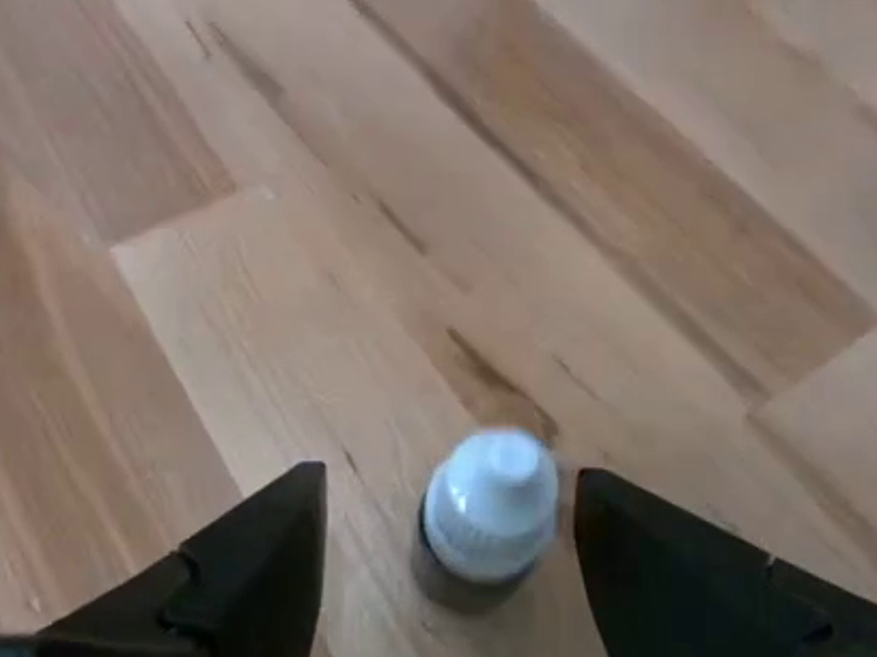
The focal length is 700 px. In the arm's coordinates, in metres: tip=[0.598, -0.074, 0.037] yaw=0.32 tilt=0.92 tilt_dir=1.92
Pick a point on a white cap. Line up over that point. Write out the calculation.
White cap: at (494, 485)
Spot straight below the gripper: (466, 502)
Error right in the picture ~ 0.001 m
Error up in the picture ~ -0.009 m, ignoring height (the point only appears above the landing spot because of the viewpoint)
Picture right, in the arm's axes = (cos(yaw), sin(yaw)) = (cos(0.32), sin(0.32)) = (0.949, 0.315)
Picture up, in the arm's axes = (-sin(yaw), cos(yaw)) = (-0.315, 0.949)
Move = error right * picture right + error up * picture up = 0.001 * (0.949, 0.315) + (-0.009) * (-0.315, 0.949) = (0.004, -0.008) m
Target = tip + move = (0.598, -0.074) + (0.004, -0.008) = (0.602, -0.082) m
Length of the move = sqrt(0.004**2 + (-0.008)**2) = 0.009 m
Already lined up (within 0.02 m)? 0.009 < 0.02, so yes
